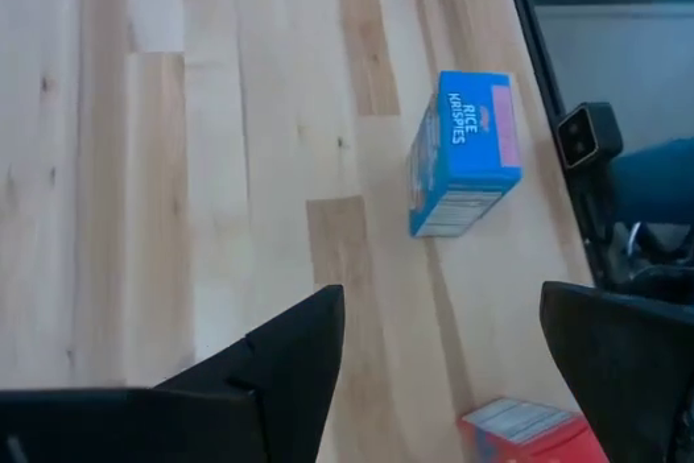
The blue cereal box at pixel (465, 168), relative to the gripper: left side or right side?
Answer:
Right
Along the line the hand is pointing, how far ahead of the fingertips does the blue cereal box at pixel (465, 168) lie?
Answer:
0.140 m
